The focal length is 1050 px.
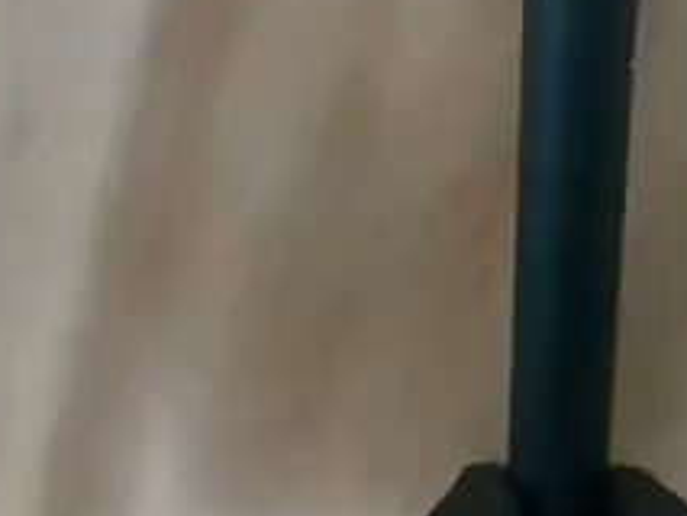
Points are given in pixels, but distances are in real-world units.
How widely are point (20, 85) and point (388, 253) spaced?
0.04 meters

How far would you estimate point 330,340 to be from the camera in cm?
10.8

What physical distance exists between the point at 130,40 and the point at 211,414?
38mm

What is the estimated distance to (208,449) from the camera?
0.373 feet

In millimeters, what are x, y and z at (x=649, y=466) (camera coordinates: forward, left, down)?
(110, -34, 23)

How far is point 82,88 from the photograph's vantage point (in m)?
0.11

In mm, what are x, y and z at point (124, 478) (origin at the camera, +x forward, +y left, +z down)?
(116, 23, 24)

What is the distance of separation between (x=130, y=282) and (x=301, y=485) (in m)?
0.03

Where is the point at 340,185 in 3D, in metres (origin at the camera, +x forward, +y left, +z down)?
(0.104, 0.000, -0.007)

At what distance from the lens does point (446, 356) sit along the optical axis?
0.352 feet

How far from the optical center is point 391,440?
110mm

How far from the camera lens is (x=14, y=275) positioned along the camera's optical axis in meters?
0.11

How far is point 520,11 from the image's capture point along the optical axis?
9.9cm

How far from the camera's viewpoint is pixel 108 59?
10.5 cm

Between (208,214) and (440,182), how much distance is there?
2.3cm

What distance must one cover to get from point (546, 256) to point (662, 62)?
0.02 meters

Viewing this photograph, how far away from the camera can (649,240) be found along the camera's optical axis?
0.339ft
